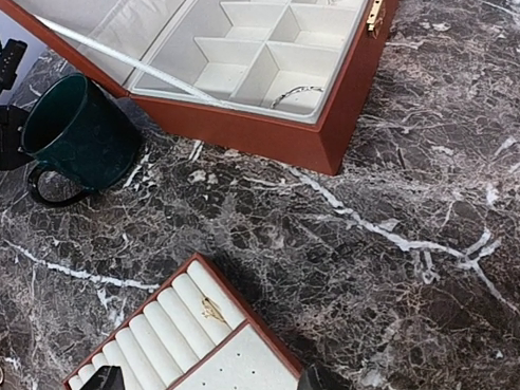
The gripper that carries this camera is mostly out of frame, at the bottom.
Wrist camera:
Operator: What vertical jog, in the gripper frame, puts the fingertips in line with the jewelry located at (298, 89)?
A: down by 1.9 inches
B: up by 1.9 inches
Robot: B: up by 1.9 inches
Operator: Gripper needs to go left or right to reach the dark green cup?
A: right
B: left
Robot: B: left
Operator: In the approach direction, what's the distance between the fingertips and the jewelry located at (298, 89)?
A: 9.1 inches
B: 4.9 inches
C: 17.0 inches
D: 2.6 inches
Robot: A: 9.1 inches
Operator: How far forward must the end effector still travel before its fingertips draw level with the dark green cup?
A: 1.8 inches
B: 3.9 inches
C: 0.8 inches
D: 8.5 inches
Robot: D: 8.5 inches
